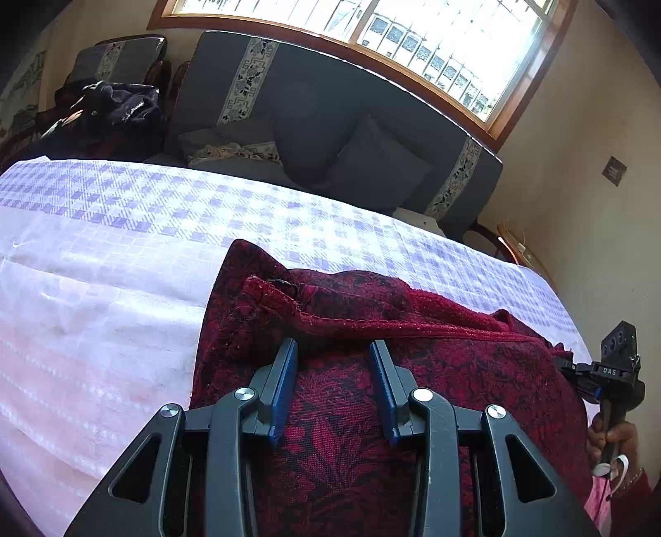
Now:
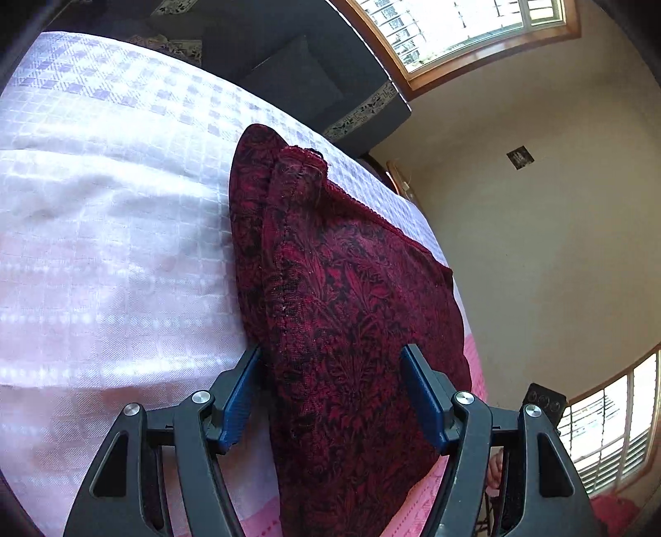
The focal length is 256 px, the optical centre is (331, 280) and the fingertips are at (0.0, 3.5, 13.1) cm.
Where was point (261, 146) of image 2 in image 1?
[238, 272]
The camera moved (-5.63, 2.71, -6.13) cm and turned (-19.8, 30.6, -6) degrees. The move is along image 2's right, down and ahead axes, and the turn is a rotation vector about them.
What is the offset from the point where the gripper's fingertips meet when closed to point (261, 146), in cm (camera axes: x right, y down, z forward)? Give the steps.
Match in image 1: (238, 272)
Lens distortion: significant, but it mostly cancels in the depth
Without the rotation = (238, 272) rotated by (19.8, -30.6, 6) degrees = (0, 119)
Disparity in x = 0 - 261 = -261 px
Pixels from centre = 0 - 331 = -331 px
Depth = (focal length * move right - pixels from centre * move ahead) / disparity = (256 * (-5.63) - (-331) * (-6.13)) / (-261) = (-1441.28 - 2029.03) / (-261) = -3470.31 / (-261) = 13.3 cm
Right of the camera ~ -4.2 cm
Down from the camera ~ -8.0 cm
From the fingertips = (right, down, depth) - fingertips = (-4.2, -8.0, 13.3) - (0.0, 3.5, 13.1) = (-4.2, -11.5, 0.2) cm
Would closing now pinch that exact spot? no
